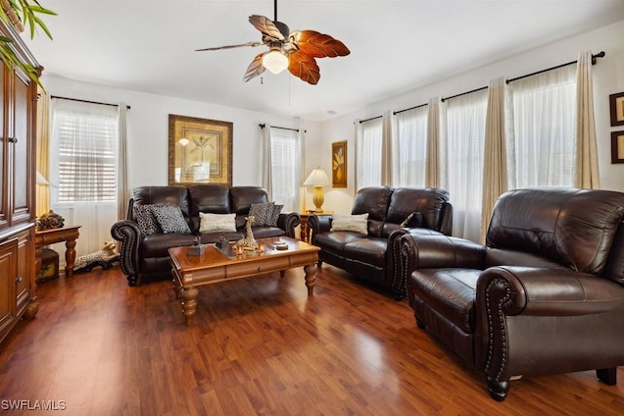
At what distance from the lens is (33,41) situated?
9.14 feet

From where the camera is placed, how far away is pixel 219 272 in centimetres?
228

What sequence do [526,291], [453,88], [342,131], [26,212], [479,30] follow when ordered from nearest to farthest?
[526,291] < [26,212] < [479,30] < [453,88] < [342,131]

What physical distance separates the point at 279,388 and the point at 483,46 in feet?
11.4

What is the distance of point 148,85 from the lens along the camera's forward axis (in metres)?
3.91

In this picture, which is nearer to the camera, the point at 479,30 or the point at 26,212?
the point at 26,212

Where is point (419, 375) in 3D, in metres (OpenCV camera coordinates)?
(0.63, 0.97, 1.65)

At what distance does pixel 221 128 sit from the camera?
4817 mm

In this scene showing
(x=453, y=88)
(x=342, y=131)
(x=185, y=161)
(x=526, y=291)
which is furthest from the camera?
(x=342, y=131)

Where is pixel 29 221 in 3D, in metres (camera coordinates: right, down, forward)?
(-2.17, 0.10, 2.17)

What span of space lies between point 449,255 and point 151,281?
3.17m

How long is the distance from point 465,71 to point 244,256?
11.1ft

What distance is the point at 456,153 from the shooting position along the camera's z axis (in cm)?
359

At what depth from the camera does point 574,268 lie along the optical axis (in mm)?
1632

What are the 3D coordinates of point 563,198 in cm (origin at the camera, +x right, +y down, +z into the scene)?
(163, -6, 184)

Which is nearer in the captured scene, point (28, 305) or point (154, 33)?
point (28, 305)

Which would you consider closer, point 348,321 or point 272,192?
point 348,321

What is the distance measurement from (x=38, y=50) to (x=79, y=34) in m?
0.73

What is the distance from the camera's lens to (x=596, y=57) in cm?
253

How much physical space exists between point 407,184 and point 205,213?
2.96 metres

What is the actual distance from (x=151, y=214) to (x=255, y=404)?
278cm

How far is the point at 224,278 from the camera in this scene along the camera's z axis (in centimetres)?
231

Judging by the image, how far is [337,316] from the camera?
2.38 metres
